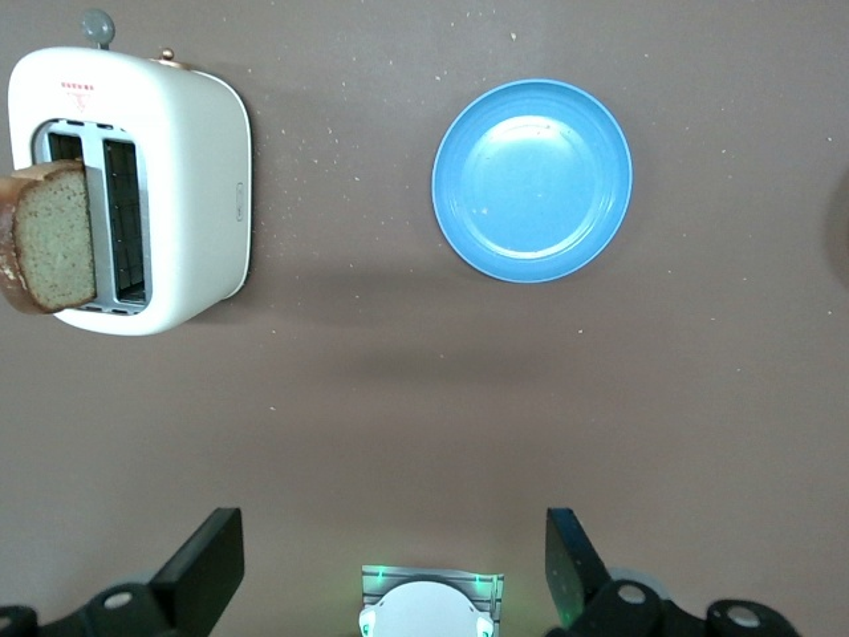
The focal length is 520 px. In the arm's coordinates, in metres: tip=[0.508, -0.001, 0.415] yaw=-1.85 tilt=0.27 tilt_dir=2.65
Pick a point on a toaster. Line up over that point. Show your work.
Toaster: at (157, 129)
Going straight down, the gripper lands at: (441, 247)
Error right in the picture ≈ -0.205 m
Error up in the picture ≈ 0.124 m
Picture right, in the arm's axes = (cos(yaw), sin(yaw)) = (cos(-1.85), sin(-1.85)) = (-0.276, -0.961)
Picture up, in the arm's axes = (-sin(yaw), cos(yaw)) = (0.961, -0.276)
Move = error right × picture right + error up × picture up = -0.205 × (-0.276, -0.961) + 0.124 × (0.961, -0.276) = (0.176, 0.163) m
Target = tip + move = (0.508, -0.001) + (0.176, 0.163) = (0.684, 0.162) m
Distance to move = √(0.176² + 0.163²) = 0.240 m
Lined up before moving (within 0.02 m)? 0.240 ≥ 0.02, so no
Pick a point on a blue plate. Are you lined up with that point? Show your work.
Blue plate: at (532, 169)
Going straight down, the gripper lands at: (441, 247)
Error right in the picture ≈ 0.095 m
Error up in the picture ≈ 0.081 m
Picture right, in the arm's axes = (cos(yaw), sin(yaw)) = (cos(-1.85), sin(-1.85)) = (-0.276, -0.961)
Picture up, in the arm's axes = (-sin(yaw), cos(yaw)) = (0.961, -0.276)
Move = error right × picture right + error up × picture up = 0.095 × (-0.276, -0.961) + 0.081 × (0.961, -0.276) = (0.052, -0.114) m
Target = tip + move = (0.508, -0.001) + (0.052, -0.114) = (0.560, -0.115) m
Distance to move = √(0.052² + (-0.114)²) = 0.125 m
Lined up (within 0.02 m)? 0.125 ≥ 0.02, so no
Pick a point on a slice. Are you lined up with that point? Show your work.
Slice: at (45, 224)
Going straight down, the gripper lands at: (441, 247)
Error right in the picture ≈ -0.272 m
Error up in the picture ≈ 0.061 m
Picture right, in the arm's axes = (cos(yaw), sin(yaw)) = (cos(-1.85), sin(-1.85)) = (-0.276, -0.961)
Picture up, in the arm's axes = (-sin(yaw), cos(yaw)) = (0.961, -0.276)
Move = error right × picture right + error up × picture up = -0.272 × (-0.276, -0.961) + 0.061 × (0.961, -0.276) = (0.134, 0.245) m
Target = tip + move = (0.508, -0.001) + (0.134, 0.245) = (0.642, 0.244) m
Distance to move = √(0.134² + 0.245²) = 0.279 m
Lined up (within 0.02 m)? 0.279 ≥ 0.02, so no
